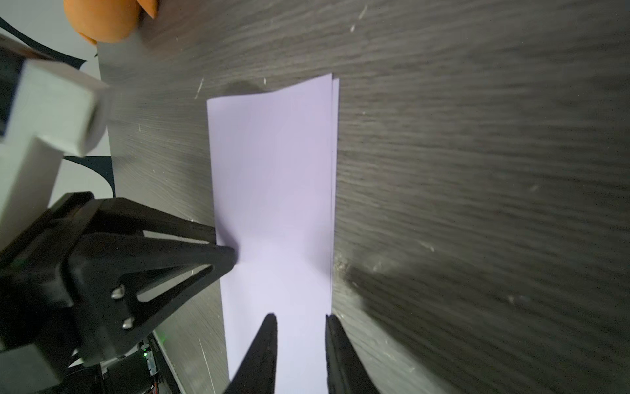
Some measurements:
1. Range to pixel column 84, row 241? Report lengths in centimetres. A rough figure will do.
~11 cm
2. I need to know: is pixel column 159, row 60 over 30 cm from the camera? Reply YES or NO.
NO
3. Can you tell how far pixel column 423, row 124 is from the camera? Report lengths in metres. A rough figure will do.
~0.08 m
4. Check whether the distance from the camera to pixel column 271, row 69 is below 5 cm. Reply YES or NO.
NO
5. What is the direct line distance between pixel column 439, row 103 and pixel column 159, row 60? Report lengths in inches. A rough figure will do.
~10 in
